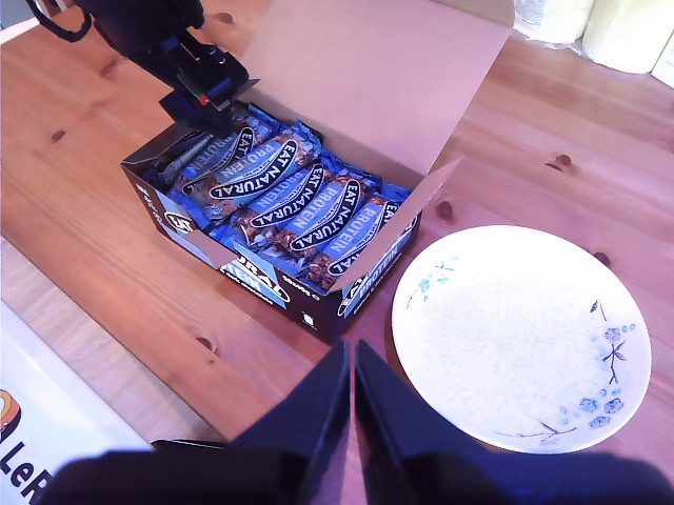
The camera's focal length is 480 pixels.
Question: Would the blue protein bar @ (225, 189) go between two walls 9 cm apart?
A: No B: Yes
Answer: B: Yes

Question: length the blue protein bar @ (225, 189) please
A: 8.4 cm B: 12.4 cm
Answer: B: 12.4 cm

